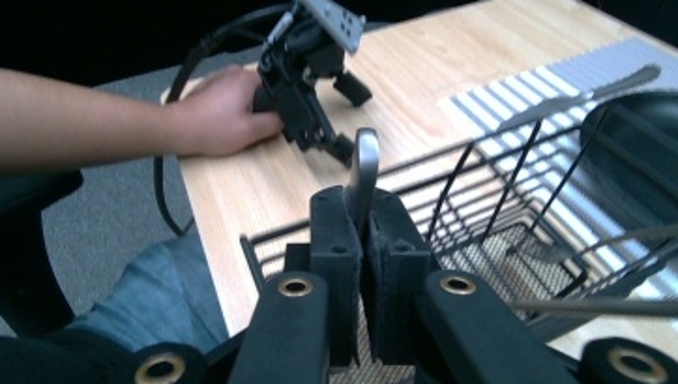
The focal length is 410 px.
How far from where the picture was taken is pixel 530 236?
0.32 metres

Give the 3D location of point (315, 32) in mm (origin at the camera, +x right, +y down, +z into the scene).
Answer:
(-19, -125, 319)

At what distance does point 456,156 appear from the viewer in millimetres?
405

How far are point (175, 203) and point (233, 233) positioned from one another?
0.93 metres

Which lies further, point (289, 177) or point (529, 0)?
point (529, 0)

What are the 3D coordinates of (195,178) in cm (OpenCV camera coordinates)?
(-13.8, -1.3, 38.5)

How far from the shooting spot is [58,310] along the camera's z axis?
1.599 ft

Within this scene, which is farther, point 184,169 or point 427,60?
point 427,60

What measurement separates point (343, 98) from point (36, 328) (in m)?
0.47

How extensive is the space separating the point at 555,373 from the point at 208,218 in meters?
0.34

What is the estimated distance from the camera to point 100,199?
1205mm

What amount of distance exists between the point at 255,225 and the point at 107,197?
1.07 meters

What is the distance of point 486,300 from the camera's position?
0.07m

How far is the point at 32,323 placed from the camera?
0.47 metres

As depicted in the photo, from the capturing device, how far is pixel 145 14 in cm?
126.9

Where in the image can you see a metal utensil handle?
[366, 165]

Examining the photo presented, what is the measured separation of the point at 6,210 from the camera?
34.9 cm

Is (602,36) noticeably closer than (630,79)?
No
